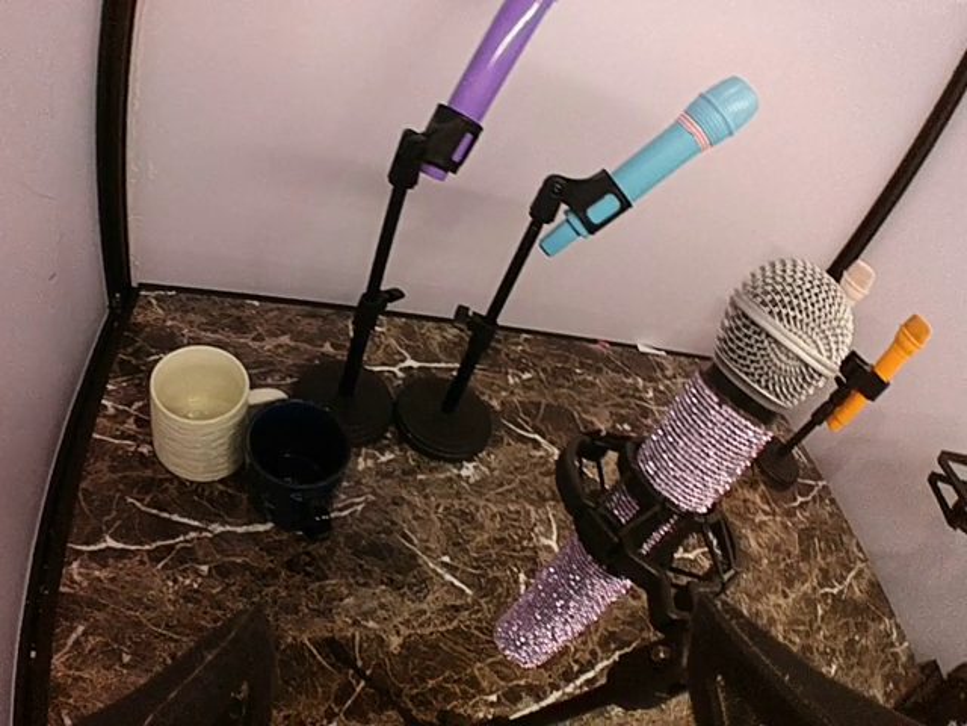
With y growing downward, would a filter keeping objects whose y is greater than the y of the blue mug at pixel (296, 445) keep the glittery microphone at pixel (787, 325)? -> no
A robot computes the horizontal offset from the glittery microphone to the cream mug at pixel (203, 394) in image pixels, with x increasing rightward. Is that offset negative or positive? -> negative
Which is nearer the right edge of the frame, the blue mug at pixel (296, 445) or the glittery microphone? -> the glittery microphone
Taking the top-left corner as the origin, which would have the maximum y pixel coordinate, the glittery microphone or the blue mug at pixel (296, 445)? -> the blue mug
